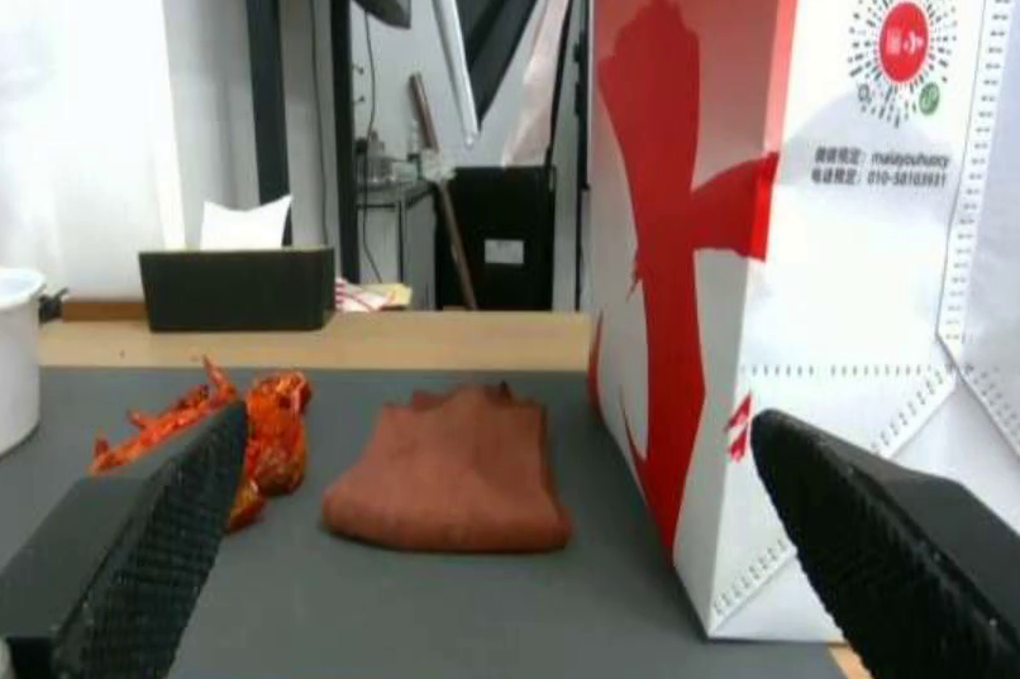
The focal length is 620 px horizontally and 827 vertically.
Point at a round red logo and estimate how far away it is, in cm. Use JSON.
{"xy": [904, 28], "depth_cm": 22.6}
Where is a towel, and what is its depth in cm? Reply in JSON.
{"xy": [448, 473], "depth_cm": 38.7}
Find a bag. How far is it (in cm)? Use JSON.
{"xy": [835, 254], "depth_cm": 24.7}
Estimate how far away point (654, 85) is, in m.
0.325
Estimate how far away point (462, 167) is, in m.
2.784
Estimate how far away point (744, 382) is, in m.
0.258
